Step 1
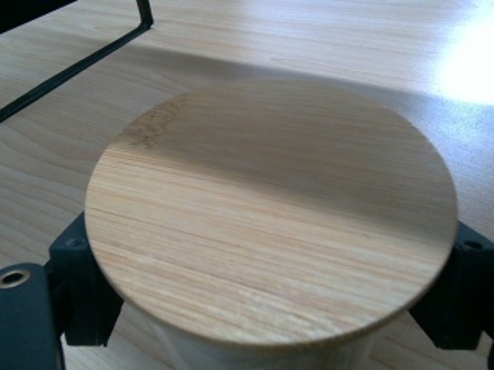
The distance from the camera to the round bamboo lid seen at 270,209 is 53 millimeters.
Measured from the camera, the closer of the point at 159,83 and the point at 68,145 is the point at 68,145.
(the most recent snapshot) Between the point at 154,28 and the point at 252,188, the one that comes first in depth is the point at 252,188.
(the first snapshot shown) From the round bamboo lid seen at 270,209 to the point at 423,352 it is 100 millimeters.
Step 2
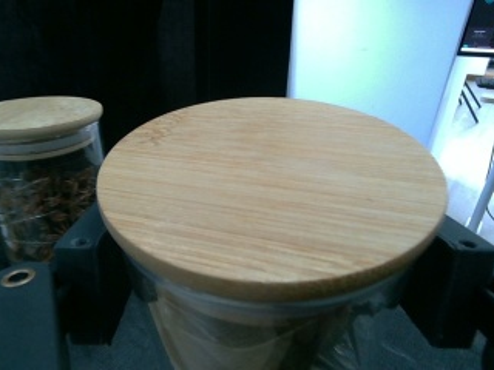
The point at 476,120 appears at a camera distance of 3382 millimeters.
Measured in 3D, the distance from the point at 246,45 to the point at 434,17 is 759 millimeters.
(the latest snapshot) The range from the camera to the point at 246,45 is 1487 millimeters.
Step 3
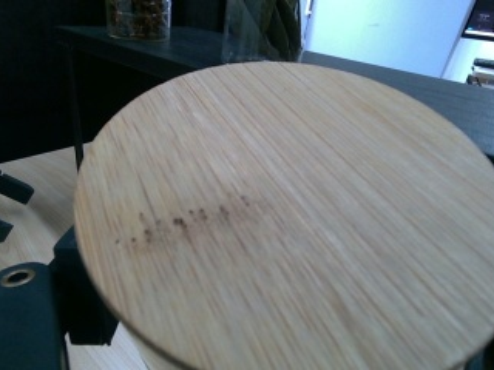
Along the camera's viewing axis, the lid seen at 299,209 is 60 millimeters out.
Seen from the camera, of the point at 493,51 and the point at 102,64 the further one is the point at 493,51.
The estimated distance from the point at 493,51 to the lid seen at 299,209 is 2082 millimeters.
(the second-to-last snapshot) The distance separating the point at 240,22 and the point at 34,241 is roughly 1448 millimeters.
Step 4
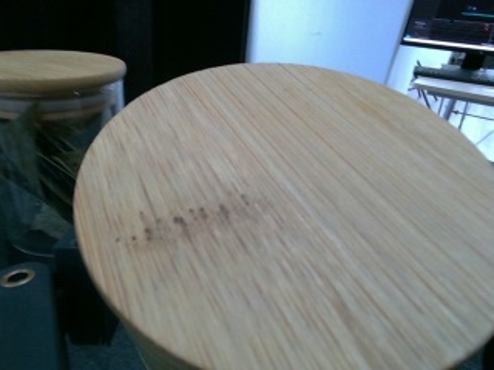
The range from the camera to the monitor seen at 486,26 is 1399 millimeters.
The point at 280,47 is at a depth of 1693 millimeters.
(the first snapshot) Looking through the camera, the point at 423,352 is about 117 millimeters away.
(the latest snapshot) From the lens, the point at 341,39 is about 1550 millimeters away.
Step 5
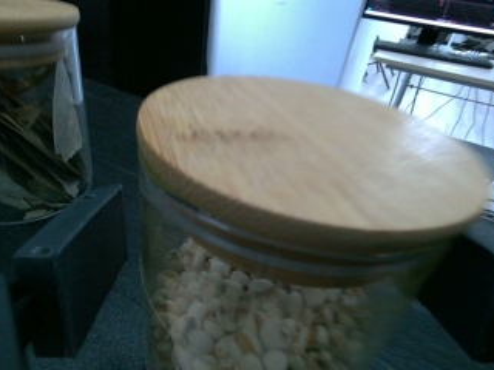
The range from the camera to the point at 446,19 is 1454 millimeters.
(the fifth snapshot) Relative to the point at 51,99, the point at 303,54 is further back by 1499 millimeters.
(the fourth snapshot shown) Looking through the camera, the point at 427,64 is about 1700 millimeters away.
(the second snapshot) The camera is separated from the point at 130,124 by 1344 millimeters.
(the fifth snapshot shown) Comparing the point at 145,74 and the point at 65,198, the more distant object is the point at 145,74.
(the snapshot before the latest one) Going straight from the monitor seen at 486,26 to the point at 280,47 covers 850 millimeters.
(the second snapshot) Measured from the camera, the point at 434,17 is 1372 millimeters away.
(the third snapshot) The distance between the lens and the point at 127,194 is 61 millimeters.
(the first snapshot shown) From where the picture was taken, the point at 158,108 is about 76 millimeters away.
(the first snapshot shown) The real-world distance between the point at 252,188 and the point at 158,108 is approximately 34 millimeters.
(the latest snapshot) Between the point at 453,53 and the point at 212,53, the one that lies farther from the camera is the point at 212,53.
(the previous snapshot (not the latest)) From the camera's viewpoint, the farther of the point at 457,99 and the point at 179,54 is the point at 179,54.
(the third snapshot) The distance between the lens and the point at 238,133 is 74 millimeters.
